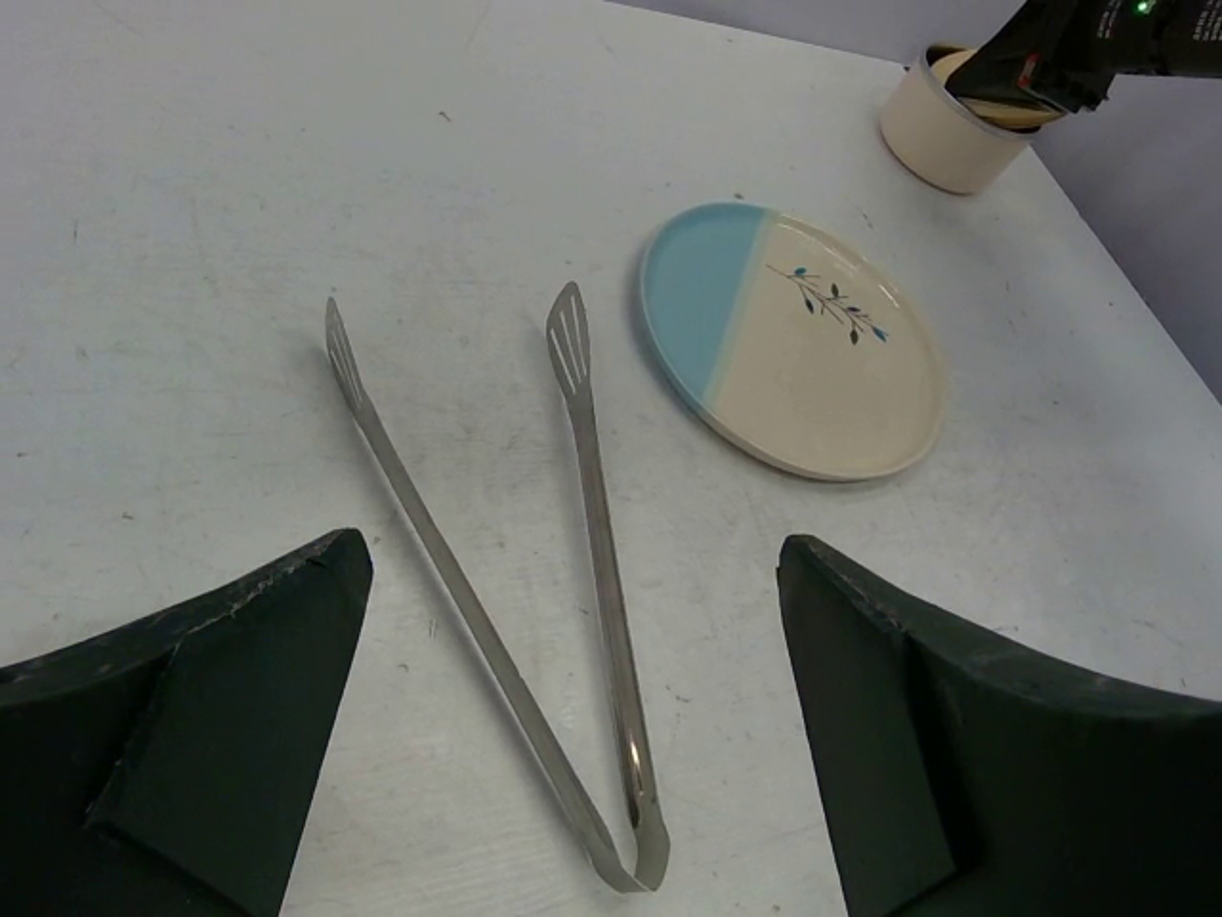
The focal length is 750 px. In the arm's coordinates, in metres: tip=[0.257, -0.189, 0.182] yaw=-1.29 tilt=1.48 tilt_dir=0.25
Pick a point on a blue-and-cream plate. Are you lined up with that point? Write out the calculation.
Blue-and-cream plate: pixel (787, 342)
Going straight down, the gripper lands at: (428, 745)
Offset right in the picture ≈ 0.181 m
Offset up in the picture ≈ 0.245 m
Picture right, in the arm's axes = (cos(yaw), sin(yaw)) = (cos(-1.29), sin(-1.29)) = (0.277, -0.961)
Picture up, in the arm's axes = (-sin(yaw), cos(yaw)) = (0.961, 0.277)
Move = offset right × picture right + offset up × picture up = 0.181 × (0.277, -0.961) + 0.245 × (0.961, 0.277) = (0.286, -0.106) m
Target = tip + move = (0.257, -0.189) + (0.286, -0.106) = (0.543, -0.295) m
Distance to move = √(0.286² + (-0.106)²) = 0.305 m
Lined up (within 0.02 m)? 0.305 ≥ 0.02, so no
